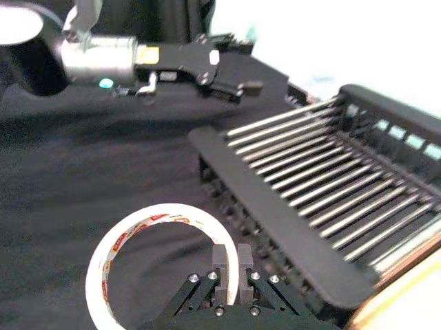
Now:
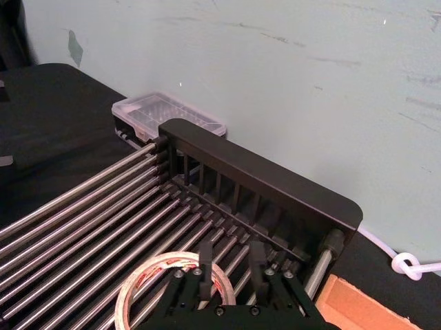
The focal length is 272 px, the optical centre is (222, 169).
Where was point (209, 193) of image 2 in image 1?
[370, 146]
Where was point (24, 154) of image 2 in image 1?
[221, 104]
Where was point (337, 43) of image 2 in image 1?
out of view
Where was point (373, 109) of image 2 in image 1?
out of view
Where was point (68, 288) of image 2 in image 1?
[268, 179]
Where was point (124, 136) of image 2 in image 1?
[294, 101]
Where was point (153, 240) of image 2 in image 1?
[323, 167]
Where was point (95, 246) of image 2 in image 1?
[282, 161]
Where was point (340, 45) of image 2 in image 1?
out of view
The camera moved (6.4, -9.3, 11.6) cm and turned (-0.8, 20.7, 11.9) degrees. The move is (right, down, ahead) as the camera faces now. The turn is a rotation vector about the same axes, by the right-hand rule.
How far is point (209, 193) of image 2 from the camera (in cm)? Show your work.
In image 1: (370, 146)
Lens distortion: small
Corrected for the turn = (370, 146) rotated by (0.8, -20.7, -11.9) degrees = (253, 128)
Shift in y = 128 − 193 = -65 px
Pixels from centre = 128 − 169 = -41 px
Depth = (focal length × move down − pixels from centre × move ahead) / shift = (272 × (-9.3) − (-41) × 11.6) / (-65) = (-2529.6 − (-475.6)) / (-65) = -2054 / (-65) = 31.6 cm
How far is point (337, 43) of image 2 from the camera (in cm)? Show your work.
In image 1: out of view, so can't triangulate
Depth ≈ 24.0 cm
